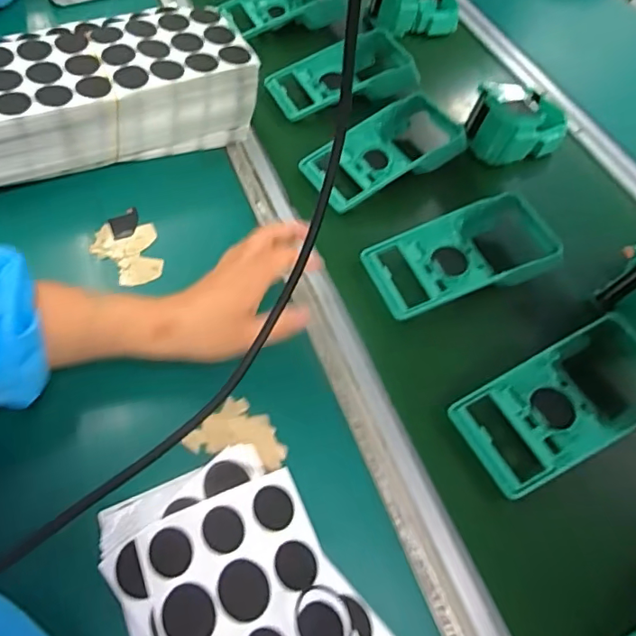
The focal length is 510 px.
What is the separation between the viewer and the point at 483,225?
568 millimetres

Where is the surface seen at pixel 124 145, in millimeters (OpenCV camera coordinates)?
(-204, -181, 496)

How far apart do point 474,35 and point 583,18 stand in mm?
255

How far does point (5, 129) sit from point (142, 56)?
15.6 centimetres

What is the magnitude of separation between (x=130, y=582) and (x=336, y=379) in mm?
218

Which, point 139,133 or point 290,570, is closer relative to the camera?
point 290,570

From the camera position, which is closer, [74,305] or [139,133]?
[74,305]

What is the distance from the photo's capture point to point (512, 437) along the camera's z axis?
0.479 meters

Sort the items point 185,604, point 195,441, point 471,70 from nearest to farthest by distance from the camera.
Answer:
point 185,604
point 195,441
point 471,70

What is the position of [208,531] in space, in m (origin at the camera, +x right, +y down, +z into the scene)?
(-0.079, 0.146, 0.367)

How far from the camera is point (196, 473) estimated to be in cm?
38.5

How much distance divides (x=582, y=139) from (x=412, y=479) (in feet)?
1.678

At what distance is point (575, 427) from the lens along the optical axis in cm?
48.1

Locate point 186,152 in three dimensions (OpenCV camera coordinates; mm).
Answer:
(-150, -188, 543)

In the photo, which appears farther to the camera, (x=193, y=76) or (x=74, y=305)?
(x=193, y=76)

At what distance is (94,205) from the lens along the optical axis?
505mm

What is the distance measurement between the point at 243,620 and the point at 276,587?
0.093 feet

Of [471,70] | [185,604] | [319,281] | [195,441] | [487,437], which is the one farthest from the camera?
[471,70]

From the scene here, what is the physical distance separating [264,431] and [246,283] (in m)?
0.122

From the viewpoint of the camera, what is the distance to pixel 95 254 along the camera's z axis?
1.521ft

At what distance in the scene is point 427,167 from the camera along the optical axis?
0.586 meters

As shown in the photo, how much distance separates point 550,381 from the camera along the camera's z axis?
49.1 cm

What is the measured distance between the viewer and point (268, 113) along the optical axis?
629mm
